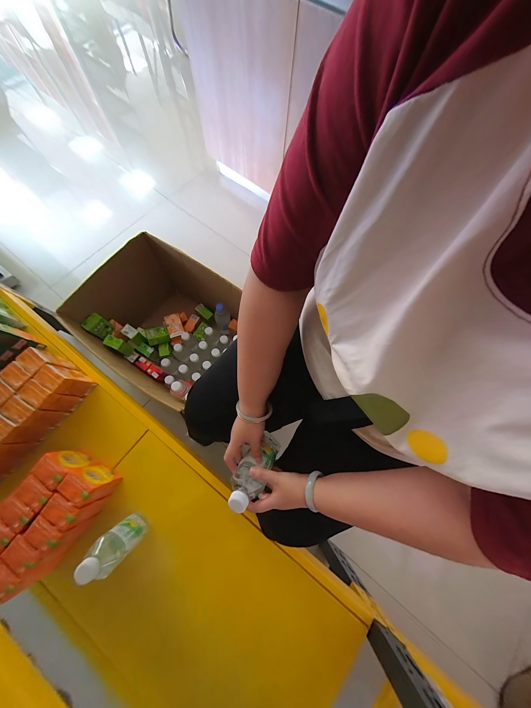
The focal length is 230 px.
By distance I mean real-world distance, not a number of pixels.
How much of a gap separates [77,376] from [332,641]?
0.847 meters

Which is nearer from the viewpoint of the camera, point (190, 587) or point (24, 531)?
point (24, 531)

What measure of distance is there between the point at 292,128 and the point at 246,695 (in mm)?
1689

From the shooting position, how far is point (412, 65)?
0.114 metres

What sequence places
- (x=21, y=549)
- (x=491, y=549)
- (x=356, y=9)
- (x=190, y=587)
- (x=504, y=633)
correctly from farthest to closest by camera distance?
(x=504, y=633)
(x=190, y=587)
(x=21, y=549)
(x=491, y=549)
(x=356, y=9)

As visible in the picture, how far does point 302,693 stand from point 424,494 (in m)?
0.514

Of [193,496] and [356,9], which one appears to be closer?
[356,9]

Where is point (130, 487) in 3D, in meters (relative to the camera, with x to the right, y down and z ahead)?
(-0.345, 0.343, 0.579)

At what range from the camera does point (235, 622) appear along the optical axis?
0.463 m

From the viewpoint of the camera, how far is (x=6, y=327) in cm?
59.1

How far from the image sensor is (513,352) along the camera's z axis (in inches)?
5.42

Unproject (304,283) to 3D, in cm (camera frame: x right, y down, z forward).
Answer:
(5.1, -9.2, 29.5)

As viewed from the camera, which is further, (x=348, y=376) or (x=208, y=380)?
(x=208, y=380)

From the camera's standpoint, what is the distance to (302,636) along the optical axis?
464 mm

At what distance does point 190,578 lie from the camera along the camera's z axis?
1.626 feet

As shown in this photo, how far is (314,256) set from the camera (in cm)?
25.1

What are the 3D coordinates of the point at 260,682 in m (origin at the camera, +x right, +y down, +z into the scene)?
(-0.009, 0.614, 0.422)

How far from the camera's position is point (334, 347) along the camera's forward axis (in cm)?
23.8

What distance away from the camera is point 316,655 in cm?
45.5

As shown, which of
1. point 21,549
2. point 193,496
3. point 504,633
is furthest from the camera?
point 504,633

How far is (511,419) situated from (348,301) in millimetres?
136

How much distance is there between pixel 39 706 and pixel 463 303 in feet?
1.079

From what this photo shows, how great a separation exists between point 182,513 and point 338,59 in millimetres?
776
